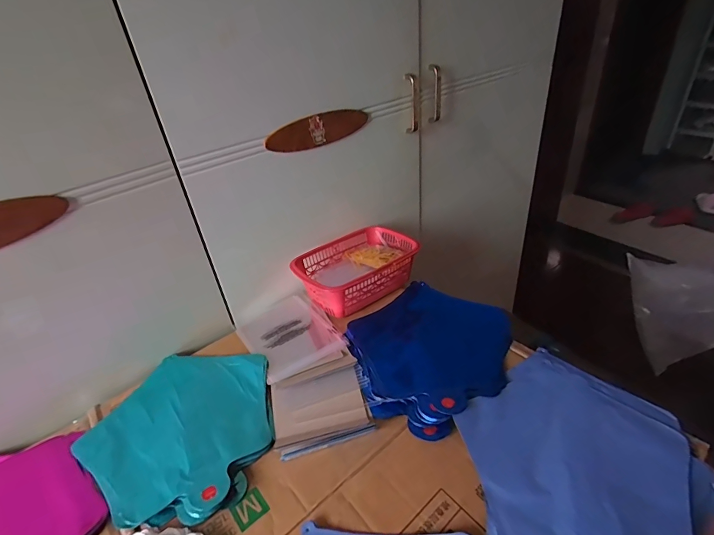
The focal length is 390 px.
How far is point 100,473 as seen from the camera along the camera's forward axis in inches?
18.29

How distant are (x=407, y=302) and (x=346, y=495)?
0.34 metres

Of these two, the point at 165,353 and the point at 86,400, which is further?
the point at 165,353

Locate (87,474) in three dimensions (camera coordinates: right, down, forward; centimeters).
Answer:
(-32.2, 24.8, 46.6)

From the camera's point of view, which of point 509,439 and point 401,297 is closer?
point 509,439

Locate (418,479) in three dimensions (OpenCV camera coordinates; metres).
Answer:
(0.067, 0.232, 0.428)

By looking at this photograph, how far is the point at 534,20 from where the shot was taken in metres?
0.95

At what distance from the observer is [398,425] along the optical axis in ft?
1.59

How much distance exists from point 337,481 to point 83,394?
39.7 cm

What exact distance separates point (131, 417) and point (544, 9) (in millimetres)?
1183

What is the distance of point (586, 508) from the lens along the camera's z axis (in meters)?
0.39

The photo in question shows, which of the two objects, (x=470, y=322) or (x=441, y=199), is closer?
(x=470, y=322)

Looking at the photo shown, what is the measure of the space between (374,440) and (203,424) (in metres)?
0.22

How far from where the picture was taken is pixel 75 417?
551 millimetres

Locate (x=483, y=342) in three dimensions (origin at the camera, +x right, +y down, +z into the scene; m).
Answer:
(0.188, 0.111, 0.580)

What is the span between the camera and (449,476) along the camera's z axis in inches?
16.76

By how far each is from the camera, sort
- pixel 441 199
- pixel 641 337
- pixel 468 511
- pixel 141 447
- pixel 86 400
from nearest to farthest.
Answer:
1. pixel 468 511
2. pixel 141 447
3. pixel 86 400
4. pixel 441 199
5. pixel 641 337

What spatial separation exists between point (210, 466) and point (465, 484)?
28.5 centimetres

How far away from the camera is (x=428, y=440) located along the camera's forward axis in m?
0.46

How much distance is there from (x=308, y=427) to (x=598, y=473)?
1.067ft

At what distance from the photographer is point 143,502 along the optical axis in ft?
1.40

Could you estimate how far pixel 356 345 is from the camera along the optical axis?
60.0cm

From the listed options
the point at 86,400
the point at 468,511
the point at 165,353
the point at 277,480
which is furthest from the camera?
the point at 165,353
